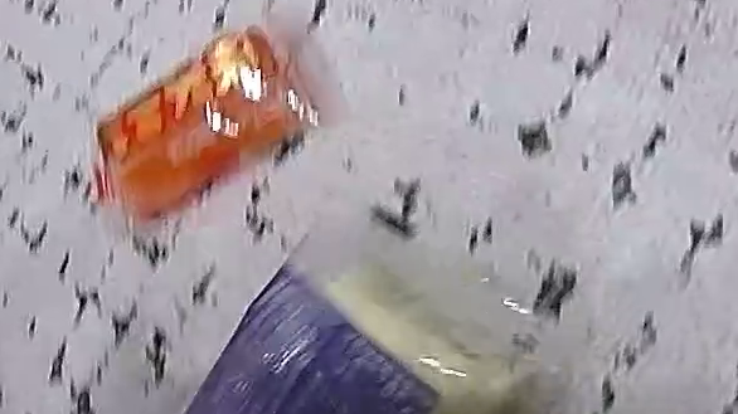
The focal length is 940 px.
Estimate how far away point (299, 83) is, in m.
0.225
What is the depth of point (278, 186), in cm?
21.5
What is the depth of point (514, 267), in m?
0.174
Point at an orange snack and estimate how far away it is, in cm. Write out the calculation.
Pixel: (237, 100)
Opposite edges: (97, 182), (292, 64)
Span in pixels = sqrt((292 - 97)^2 + (182 - 64)^2) = 228 px
True span ≈ 5.6 cm
Distance = focal length * true span / span in pixels = 940 * 5.6 / 228 = 23.1 cm
